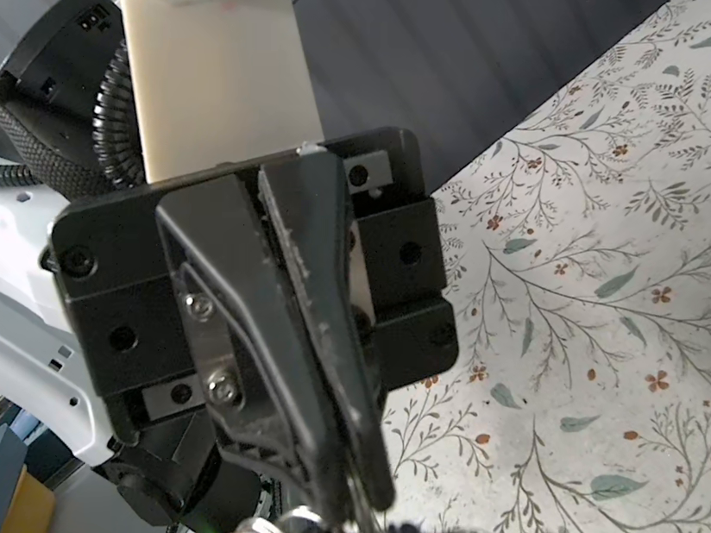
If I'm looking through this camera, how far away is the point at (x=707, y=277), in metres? 0.38 metres
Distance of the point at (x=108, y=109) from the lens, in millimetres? 182 millimetres
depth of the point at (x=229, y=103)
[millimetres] 149 millimetres
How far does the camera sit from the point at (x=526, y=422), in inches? 16 inches
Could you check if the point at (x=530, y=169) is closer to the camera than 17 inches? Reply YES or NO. NO
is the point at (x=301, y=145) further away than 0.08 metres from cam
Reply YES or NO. YES
